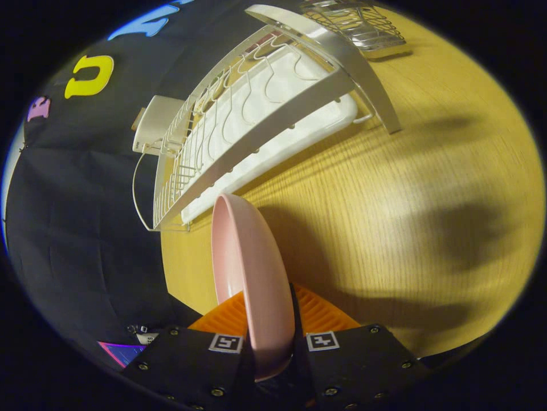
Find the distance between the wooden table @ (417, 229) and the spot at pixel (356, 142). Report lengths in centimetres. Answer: Close to 8.7 cm.
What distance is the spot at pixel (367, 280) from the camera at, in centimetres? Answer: Looks like 10.6 cm.
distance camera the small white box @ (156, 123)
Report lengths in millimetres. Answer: Roughly 396 mm.
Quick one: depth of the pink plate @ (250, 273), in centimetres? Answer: Roughly 8.1 cm from the viewpoint.
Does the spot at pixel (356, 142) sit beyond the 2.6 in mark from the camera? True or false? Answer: True.
